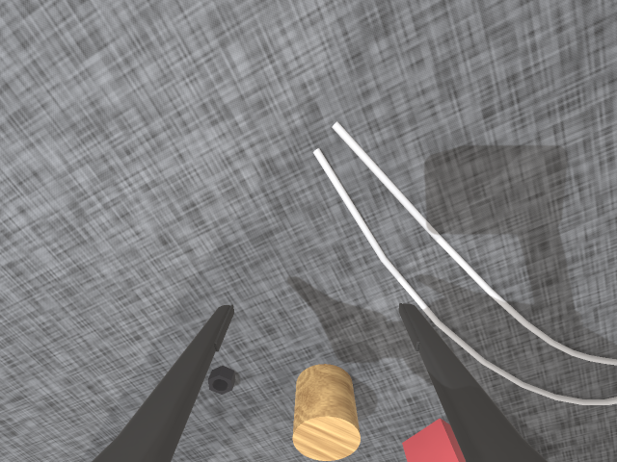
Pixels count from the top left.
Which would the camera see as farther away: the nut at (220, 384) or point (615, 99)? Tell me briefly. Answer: The nut at (220, 384).
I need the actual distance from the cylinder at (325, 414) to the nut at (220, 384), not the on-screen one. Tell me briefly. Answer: About 8.1 centimeters, straight-line.
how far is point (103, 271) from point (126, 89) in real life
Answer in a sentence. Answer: They're about 10.7 centimeters apart.
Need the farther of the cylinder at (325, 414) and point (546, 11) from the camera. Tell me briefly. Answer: Farther: the cylinder at (325, 414)
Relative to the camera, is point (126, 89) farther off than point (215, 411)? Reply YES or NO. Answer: NO
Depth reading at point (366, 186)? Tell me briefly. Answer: Around 14.7 centimeters.
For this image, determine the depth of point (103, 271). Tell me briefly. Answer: Close to 16.9 centimeters.
